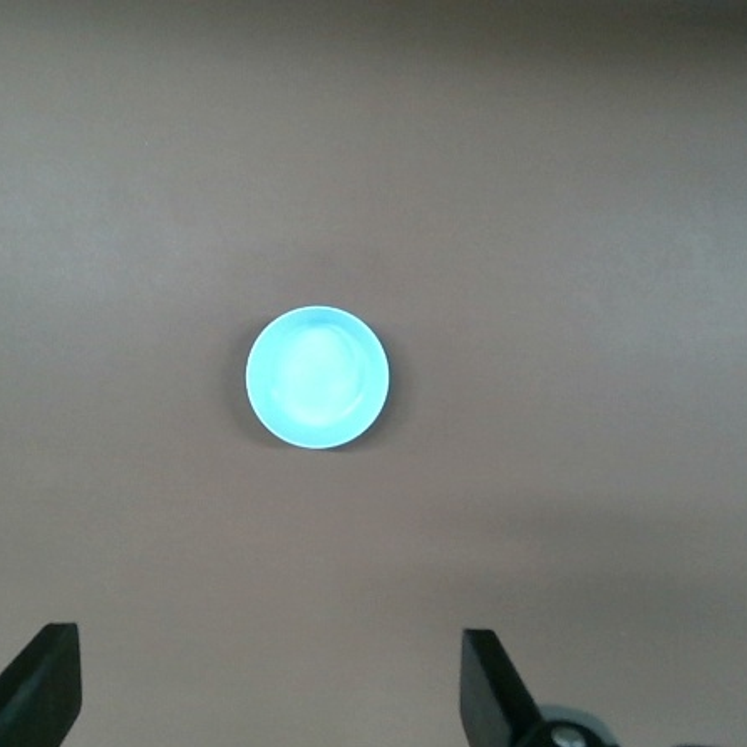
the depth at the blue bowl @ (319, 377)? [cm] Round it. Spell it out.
fifty-nine centimetres
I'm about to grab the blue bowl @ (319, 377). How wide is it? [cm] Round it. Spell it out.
twelve centimetres
